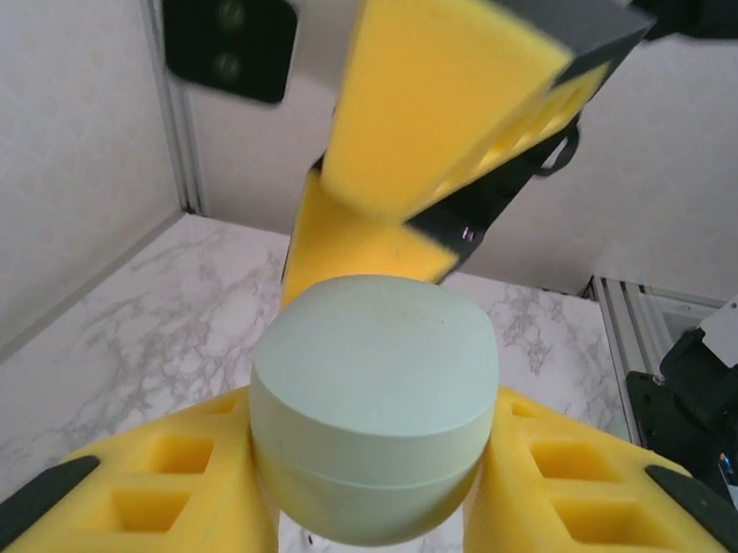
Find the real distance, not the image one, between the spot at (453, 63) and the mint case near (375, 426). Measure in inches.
Approx. 2.0 inches.

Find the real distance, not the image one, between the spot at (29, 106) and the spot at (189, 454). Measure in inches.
Approx. 24.2 inches.

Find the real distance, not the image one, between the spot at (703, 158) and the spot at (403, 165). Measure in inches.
Approx. 27.6 inches.

